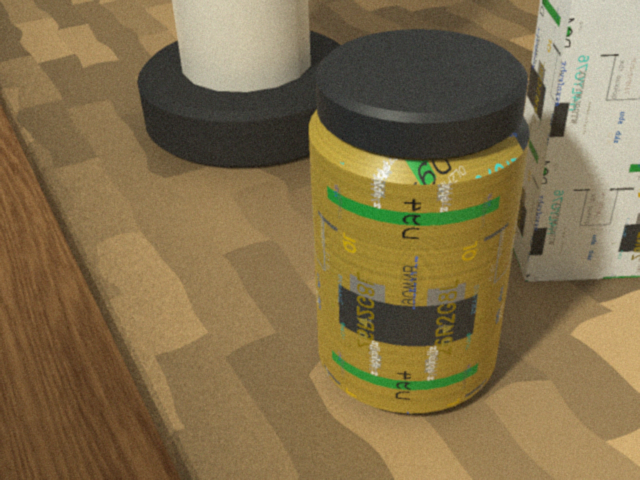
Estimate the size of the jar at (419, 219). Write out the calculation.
Actual size ≈ 13.2 cm
Edges: (419, 29), (419, 412)
Size in the image = 412 − 29 = 383 px
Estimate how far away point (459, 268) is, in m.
0.237
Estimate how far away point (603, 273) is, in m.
0.337
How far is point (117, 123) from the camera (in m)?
0.471
